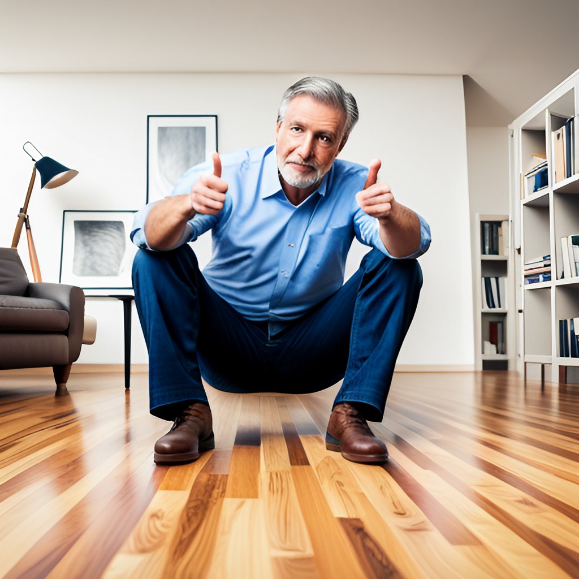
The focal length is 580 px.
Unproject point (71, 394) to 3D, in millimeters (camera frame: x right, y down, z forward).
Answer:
(-1105, 535, 2936)

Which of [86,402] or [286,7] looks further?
[286,7]

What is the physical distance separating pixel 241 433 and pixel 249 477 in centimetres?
57

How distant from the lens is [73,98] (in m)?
5.45

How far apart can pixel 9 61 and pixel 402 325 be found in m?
5.27

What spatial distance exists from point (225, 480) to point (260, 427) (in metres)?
0.71

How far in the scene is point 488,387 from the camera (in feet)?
11.5

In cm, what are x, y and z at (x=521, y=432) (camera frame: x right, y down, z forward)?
(67, 41, 167)

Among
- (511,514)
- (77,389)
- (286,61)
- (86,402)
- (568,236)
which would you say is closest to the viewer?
(511,514)

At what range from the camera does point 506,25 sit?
4711 mm

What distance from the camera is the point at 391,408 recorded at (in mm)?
2330

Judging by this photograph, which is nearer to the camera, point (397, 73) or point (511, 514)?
point (511, 514)

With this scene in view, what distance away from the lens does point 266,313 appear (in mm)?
1509

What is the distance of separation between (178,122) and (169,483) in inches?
191

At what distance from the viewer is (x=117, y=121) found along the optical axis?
17.8 ft

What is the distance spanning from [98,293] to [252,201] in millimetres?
4086

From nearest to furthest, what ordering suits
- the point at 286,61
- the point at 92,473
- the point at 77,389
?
the point at 92,473, the point at 77,389, the point at 286,61

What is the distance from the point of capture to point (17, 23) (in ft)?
15.2

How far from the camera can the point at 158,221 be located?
120cm

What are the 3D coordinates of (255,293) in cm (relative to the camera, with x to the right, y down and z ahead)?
(-9, 1, 153)

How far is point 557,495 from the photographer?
947mm

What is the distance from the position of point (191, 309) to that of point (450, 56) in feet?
15.6
